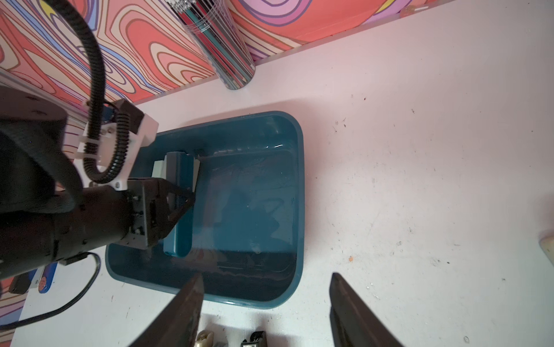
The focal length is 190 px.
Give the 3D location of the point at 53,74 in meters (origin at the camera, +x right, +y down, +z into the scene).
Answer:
(-0.608, -0.261, 0.547)

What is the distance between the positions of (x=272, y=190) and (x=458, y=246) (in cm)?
25.2

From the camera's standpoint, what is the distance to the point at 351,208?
11.26 inches

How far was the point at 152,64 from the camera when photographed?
501mm

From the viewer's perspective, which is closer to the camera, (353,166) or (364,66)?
(353,166)

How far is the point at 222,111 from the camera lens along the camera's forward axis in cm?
44.4

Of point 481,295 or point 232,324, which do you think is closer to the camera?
point 481,295

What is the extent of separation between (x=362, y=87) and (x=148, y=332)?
1.293ft

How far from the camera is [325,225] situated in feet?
0.955

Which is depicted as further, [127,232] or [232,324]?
[232,324]

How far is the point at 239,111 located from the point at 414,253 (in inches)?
14.87

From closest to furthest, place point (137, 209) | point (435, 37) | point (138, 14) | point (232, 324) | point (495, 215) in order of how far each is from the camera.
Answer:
point (137, 209)
point (495, 215)
point (232, 324)
point (435, 37)
point (138, 14)

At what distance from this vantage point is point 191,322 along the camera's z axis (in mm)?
80

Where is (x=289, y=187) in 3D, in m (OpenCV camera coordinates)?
(0.035, 0.022, 0.329)

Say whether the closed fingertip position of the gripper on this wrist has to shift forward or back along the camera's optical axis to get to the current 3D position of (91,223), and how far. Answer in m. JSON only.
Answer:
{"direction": "forward", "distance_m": 0.081}

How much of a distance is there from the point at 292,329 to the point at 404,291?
5.96 inches

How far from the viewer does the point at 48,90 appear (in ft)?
1.971

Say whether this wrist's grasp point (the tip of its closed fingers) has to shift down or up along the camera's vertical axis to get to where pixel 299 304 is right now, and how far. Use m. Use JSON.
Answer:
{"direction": "down", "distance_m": 0.120}

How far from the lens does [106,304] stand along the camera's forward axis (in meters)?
0.386

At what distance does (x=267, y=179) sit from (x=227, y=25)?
26.7cm

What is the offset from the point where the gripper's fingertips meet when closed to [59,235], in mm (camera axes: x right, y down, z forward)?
(-171, -4, 62)

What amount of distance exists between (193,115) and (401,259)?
18.86 inches

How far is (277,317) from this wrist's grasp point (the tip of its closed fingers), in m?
0.229

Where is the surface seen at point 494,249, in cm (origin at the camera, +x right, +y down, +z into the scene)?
(25.8, 8.1, 22.0)

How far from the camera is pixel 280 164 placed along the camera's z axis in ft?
1.146

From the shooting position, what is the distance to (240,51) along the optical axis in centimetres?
39.1

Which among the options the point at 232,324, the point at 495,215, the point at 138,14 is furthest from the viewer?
the point at 138,14
